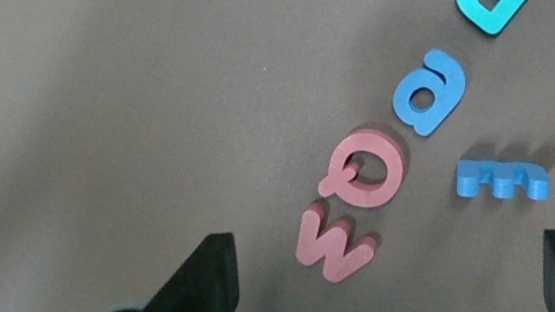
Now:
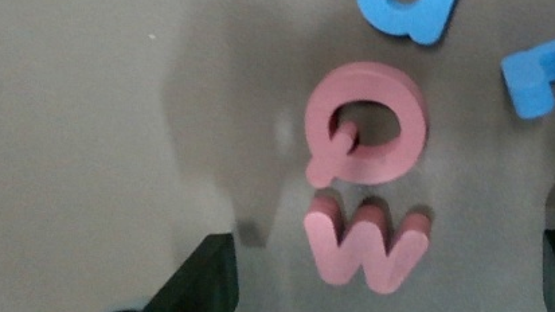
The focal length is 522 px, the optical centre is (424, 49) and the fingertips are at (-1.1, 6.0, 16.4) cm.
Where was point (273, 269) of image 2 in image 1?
[275, 244]
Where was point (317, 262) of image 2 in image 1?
[298, 245]
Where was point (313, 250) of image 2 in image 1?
[300, 235]
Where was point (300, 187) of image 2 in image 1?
[308, 192]
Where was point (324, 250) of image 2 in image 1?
[306, 238]
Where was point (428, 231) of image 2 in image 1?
[375, 250]
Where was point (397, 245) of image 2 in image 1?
[352, 251]
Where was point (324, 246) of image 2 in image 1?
[307, 235]
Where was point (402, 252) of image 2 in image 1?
[353, 257]
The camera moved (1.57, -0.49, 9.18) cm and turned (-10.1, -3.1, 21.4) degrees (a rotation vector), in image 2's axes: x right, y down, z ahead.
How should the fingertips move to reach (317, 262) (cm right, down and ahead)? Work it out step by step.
In image 1: (298, 245)
Lens distortion: small
Corrected for the turn = (298, 245) rotated by (10.1, 3.1, -21.4) degrees = (391, 171)
Shift in y = 171 - 262 = -91 px
Pixels from centre = 171 - 49 = 122 px
Depth = (focal length · move down - pixels from centre · move ahead) / shift = (522 · (-0.49) - 122 · 9.18) / (-91) = (-255.78 - 1119.96) / (-91) = -1375.74 / (-91) = 15.1 cm
Right of the camera = (x - centre x) · depth / focal length = (317 - 424) · 15.1 / 522 = -3.1 cm
Down from the camera = (y - centre y) · depth / focal length = (262 - 49) · 15.1 / 522 = 6.2 cm
From the fingertips = (right, down, depth) - fingertips = (-3.1, 6.2, 15.1) - (-1.1, 6.0, 16.4) = (-2.0, 0.2, -1.3) cm
Would the fingertips close on that exact spot? maybe
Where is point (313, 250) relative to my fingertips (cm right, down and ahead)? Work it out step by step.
In image 1: (300, 235)
Lens distortion: small
Corrected for the turn = (300, 235) rotated by (10.1, 3.1, -21.4) degrees = (390, 162)
Shift in y = 162 - 250 = -88 px
Pixels from centre = 162 - 49 = 113 px
Depth = (focal length · move down - pixels from centre · move ahead) / shift = (522 · (-0.49) - 113 · 9.18) / (-88) = (-255.78 - 1037.34) / (-88) = -1293.12 / (-88) = 14.7 cm
Right of the camera = (x - centre x) · depth / focal length = (313 - 424) · 14.7 / 522 = -3.1 cm
Down from the camera = (y - centre y) · depth / focal length = (250 - 49) · 14.7 / 522 = 5.7 cm
From the fingertips = (right, down, depth) - fingertips = (-3.1, 5.7, 14.7) - (-1.1, 6.0, 16.4) = (-2.0, -0.3, -1.7) cm
Would the fingertips close on that exact spot? maybe
